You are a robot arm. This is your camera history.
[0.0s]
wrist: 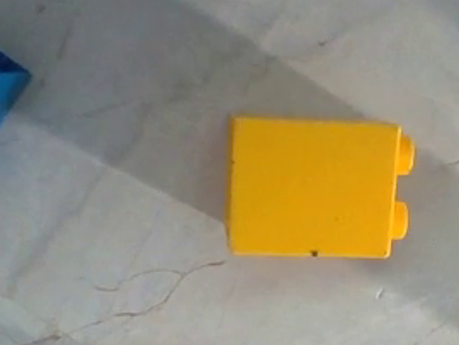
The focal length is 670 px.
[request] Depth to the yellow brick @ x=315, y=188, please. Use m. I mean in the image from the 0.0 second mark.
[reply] 0.15 meters
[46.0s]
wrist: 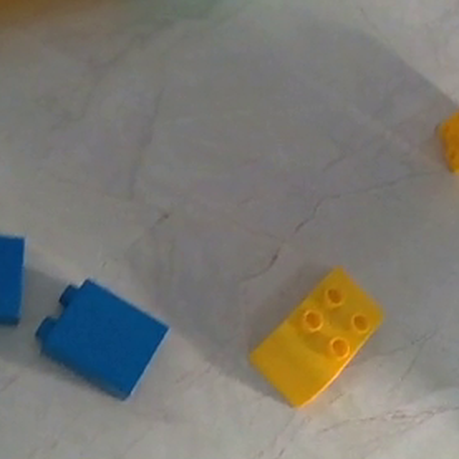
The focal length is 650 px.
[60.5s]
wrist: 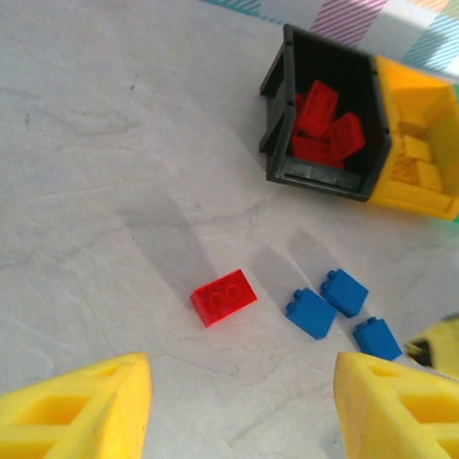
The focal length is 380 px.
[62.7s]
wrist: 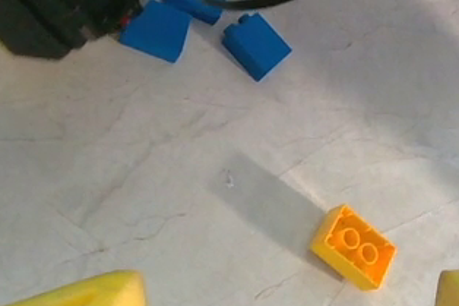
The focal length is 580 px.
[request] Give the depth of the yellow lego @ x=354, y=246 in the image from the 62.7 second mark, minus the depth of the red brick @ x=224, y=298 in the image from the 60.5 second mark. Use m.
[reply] 0.05 meters
